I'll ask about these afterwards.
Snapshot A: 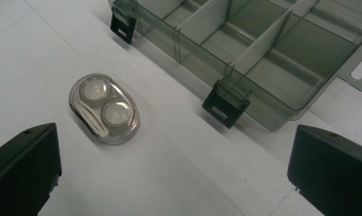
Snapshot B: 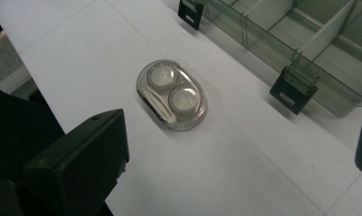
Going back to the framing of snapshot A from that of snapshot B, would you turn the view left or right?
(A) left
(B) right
B
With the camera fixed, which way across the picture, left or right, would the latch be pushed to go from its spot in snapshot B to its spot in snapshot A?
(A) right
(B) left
B
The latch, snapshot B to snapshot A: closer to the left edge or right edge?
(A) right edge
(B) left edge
B
